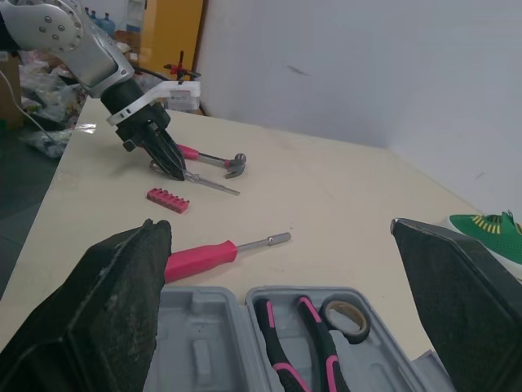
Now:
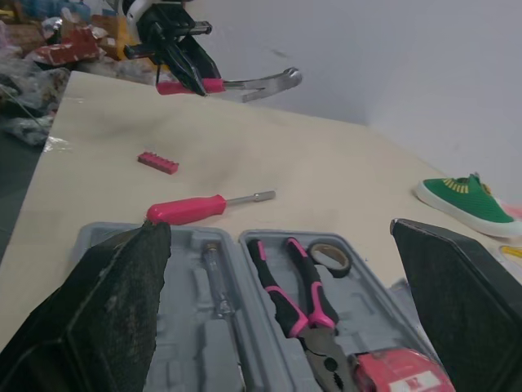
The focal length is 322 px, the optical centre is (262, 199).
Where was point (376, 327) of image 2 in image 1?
out of view
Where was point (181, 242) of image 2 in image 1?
[181, 304]
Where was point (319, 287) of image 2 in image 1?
[334, 363]
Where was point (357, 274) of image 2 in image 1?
[377, 340]
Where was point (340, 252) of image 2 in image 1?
[357, 311]
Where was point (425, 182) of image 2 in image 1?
[452, 218]
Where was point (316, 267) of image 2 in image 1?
[331, 333]
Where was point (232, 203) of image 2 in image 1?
[243, 249]
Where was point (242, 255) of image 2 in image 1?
[249, 322]
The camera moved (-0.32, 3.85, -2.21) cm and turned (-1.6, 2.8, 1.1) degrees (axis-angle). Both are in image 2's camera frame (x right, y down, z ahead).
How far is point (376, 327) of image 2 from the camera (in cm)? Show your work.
Match in image 1: out of view, so can't triangulate
Estimated depth ≈ 23.9 cm
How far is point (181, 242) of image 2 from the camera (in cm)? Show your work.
Match in image 1: (181, 304)
Lens distortion: small
Corrected for the turn = (181, 304) rotated by (1.6, -2.8, -1.1) degrees = (167, 297)
Disparity in y = 297 - 242 = 55 px
Pixels from centre = 297 - 199 = 98 px
Depth = (focal length · move down - pixels from centre · move ahead) / disparity = (322 · 3.85 - 98 · (-2.21)) / 55 = (1239.7 - (-216.58)) / 55 = 1456.28 / 55 = 26.5 cm
